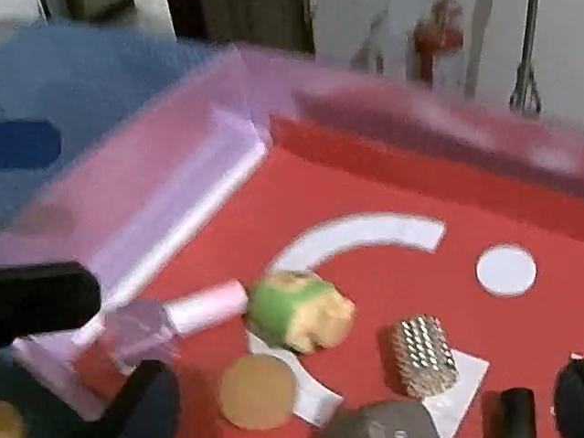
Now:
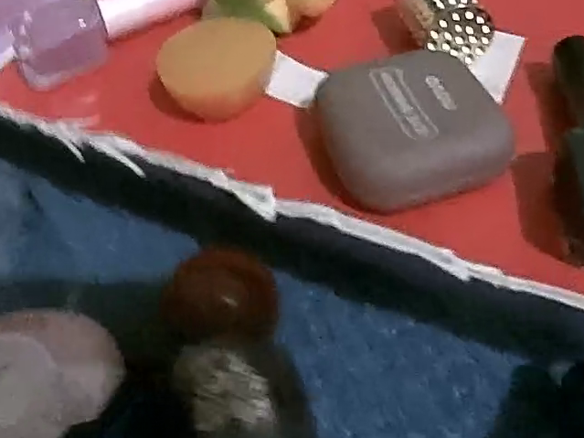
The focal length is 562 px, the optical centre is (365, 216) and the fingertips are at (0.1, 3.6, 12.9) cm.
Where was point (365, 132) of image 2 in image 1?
out of view
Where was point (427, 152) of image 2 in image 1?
out of view
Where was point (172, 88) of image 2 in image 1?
[227, 415]
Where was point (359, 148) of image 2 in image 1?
out of view
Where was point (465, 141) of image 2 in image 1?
out of view
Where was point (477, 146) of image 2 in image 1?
out of view
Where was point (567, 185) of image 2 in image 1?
out of view
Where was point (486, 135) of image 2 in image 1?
out of view
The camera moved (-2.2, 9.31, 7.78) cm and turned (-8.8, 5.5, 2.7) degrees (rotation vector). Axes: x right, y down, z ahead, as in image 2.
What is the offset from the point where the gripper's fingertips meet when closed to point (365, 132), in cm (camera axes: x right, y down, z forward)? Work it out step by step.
In image 1: out of view, so can't triangulate
Depth ~ 14.4 cm
Right of the camera = (x - centre x) * depth / focal length = (365 - 365) * 14.4 / 562 = 0.0 cm
Down from the camera = (y - centre y) * depth / focal length = (132 - 216) * 14.4 / 562 = -2.2 cm
From the fingertips = (right, down, depth) - fingertips = (0.0, -2.2, 14.4) - (0.1, 3.6, 12.9) = (-0.1, -5.8, 1.5) cm
Between the fingers? no
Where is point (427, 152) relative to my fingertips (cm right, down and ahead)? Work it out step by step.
In image 1: out of view, so can't triangulate
Depth ~ 13.9 cm
Right of the camera = (x - centre x) * depth / focal length = (427 - 365) * 13.9 / 562 = 1.5 cm
Down from the camera = (y - centre y) * depth / focal length = (152 - 216) * 13.9 / 562 = -1.6 cm
From the fingertips = (right, down, depth) - fingertips = (1.5, -1.6, 13.9) - (0.1, 3.6, 12.9) = (1.4, -5.2, 1.0) cm
Between the fingers? no
